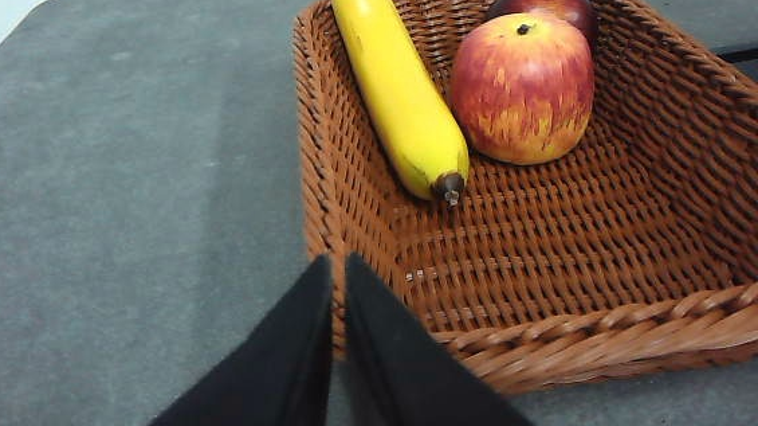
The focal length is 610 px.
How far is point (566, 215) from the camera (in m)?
0.283
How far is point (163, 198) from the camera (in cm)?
34.9
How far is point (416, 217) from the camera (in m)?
0.296
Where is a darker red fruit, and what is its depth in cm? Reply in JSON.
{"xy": [546, 2], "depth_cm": 33.1}
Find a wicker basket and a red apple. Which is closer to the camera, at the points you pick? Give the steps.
Wicker basket: at (651, 313), depth: about 17.6 cm
Red apple: at (521, 88), depth: about 28.1 cm
Compare the depths: 17.6 < 28.1
Closer: wicker basket
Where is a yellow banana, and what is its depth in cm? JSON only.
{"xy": [393, 78], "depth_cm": 32.2}
